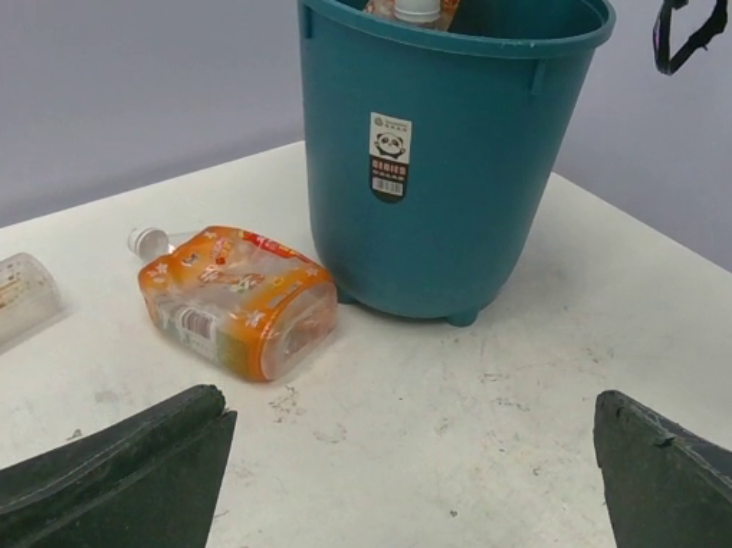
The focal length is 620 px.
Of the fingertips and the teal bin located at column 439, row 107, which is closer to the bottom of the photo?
The fingertips are closer to the bottom edge than the teal bin located at column 439, row 107.

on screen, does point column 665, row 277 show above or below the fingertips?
In the photo, point column 665, row 277 is above the fingertips.

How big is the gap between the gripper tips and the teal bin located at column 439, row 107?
About 30.6 centimeters from the teal bin located at column 439, row 107.

